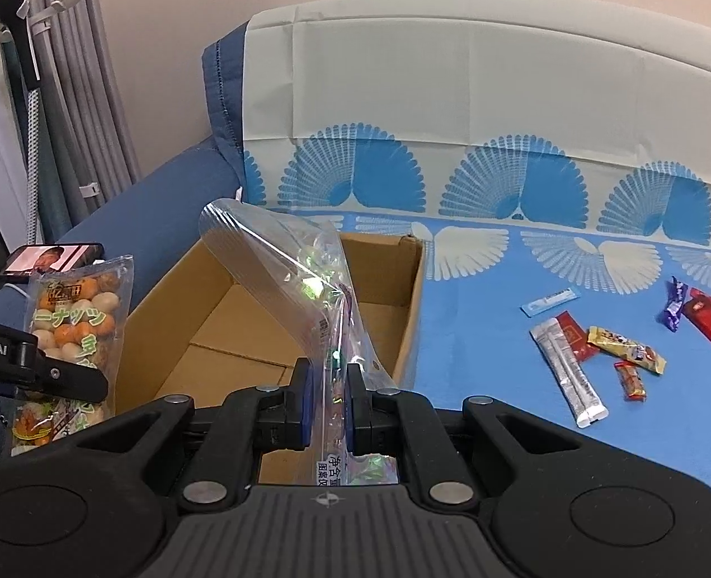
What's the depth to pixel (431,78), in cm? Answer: 62.1 cm
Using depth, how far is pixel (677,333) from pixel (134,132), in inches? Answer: 51.7 in
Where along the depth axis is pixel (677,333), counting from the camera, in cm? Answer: 47.4 cm
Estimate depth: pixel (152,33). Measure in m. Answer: 0.816 m
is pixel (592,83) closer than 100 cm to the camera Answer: Yes
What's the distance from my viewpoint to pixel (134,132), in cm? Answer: 100.2 cm
